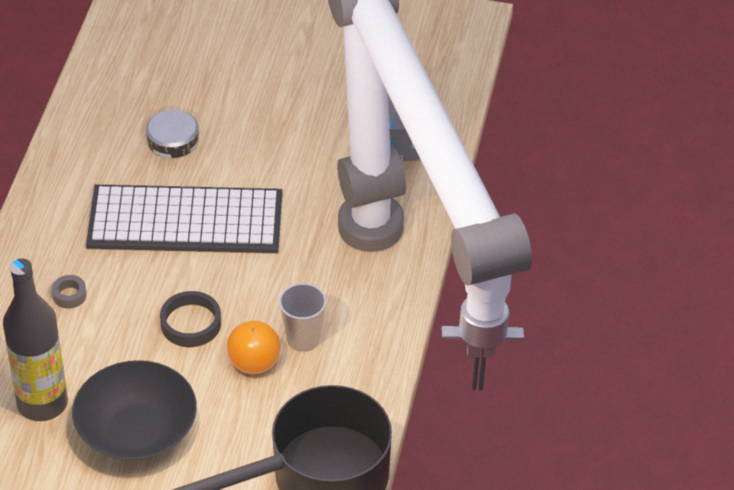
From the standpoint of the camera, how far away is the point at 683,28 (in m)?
5.34

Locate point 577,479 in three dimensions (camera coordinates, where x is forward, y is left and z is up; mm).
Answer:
(4474, -411, -457)

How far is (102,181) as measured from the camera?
369.1 cm

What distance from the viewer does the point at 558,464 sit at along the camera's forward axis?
449.8cm

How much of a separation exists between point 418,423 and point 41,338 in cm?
146.0

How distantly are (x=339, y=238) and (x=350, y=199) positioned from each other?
111mm

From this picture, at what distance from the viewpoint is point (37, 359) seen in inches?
128.39

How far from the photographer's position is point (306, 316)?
11.388ft

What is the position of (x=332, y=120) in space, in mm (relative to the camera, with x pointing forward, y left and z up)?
(3787, 56, 205)

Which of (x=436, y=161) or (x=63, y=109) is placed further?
(x=63, y=109)

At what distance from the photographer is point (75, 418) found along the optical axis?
331.4 centimetres

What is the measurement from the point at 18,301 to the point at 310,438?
474 mm

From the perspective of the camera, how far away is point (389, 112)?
3.69 metres

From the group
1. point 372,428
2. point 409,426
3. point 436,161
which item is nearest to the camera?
point 436,161

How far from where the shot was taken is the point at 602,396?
181.58 inches

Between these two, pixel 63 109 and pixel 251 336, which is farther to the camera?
pixel 63 109

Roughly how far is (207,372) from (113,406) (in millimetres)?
152
